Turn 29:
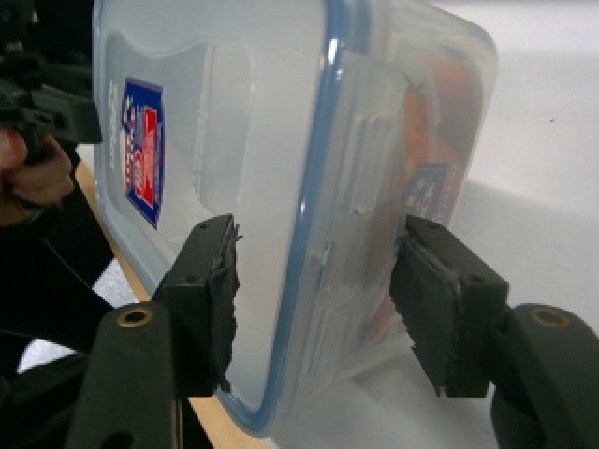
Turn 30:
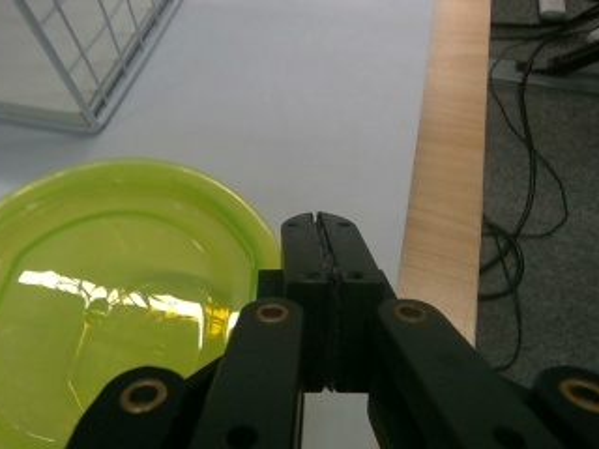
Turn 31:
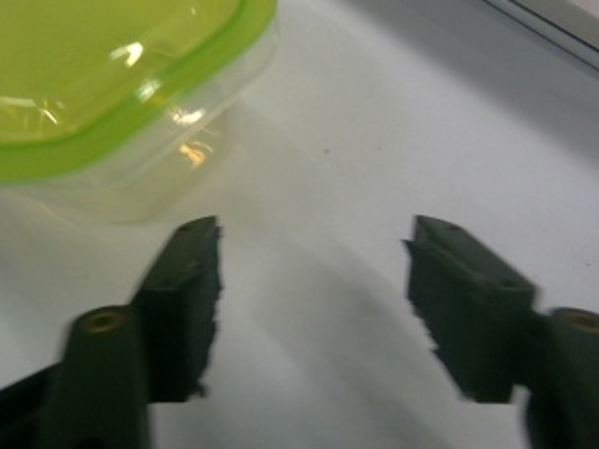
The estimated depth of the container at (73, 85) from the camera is 5.8 inches.
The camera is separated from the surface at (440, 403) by 4.6 inches.
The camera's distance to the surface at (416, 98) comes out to 6.1 inches.
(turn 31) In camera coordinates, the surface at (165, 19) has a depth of 6.4 inches.
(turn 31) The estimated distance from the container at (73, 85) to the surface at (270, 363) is 4.8 inches.
